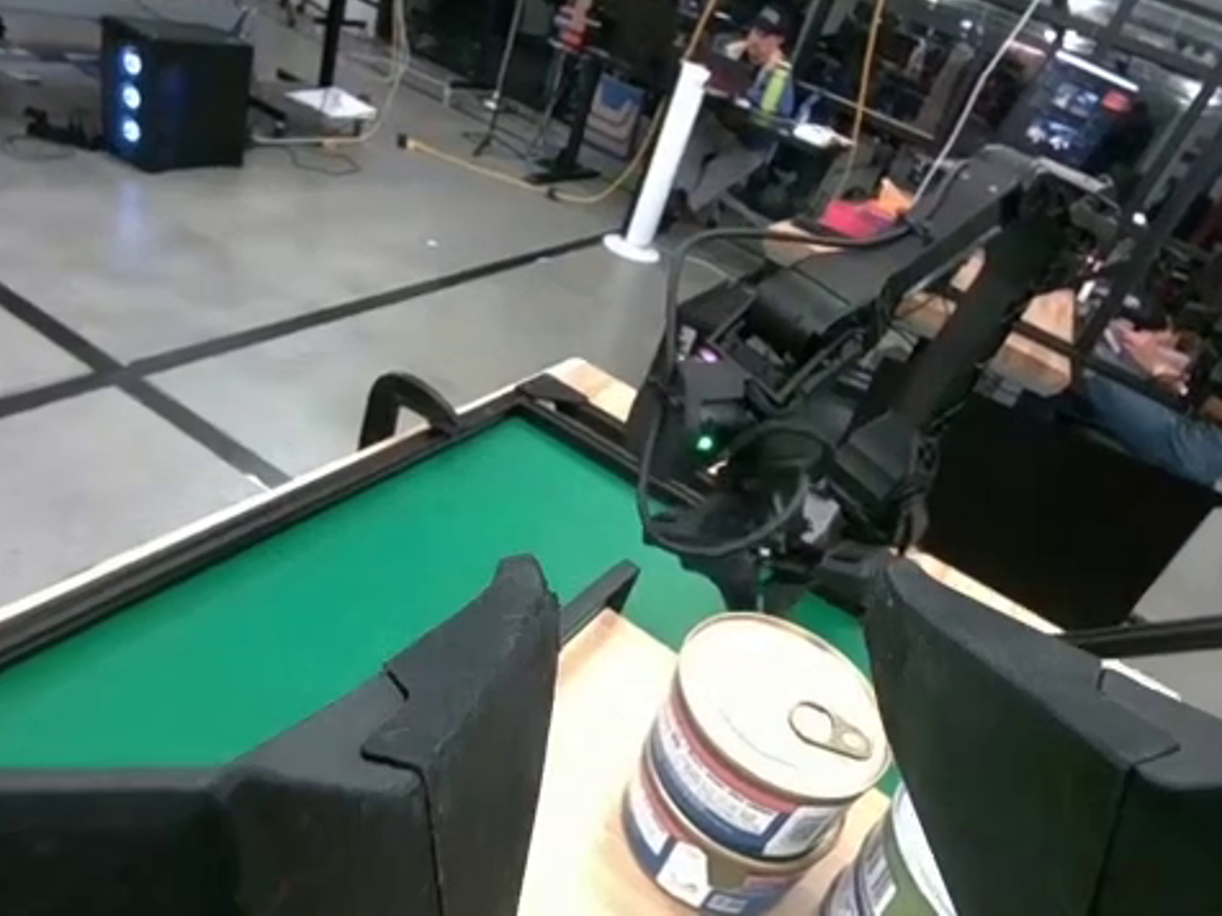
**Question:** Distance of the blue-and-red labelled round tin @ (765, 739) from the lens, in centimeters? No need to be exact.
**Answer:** ~30 centimeters

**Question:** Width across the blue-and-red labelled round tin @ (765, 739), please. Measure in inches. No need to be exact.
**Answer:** ~3 inches

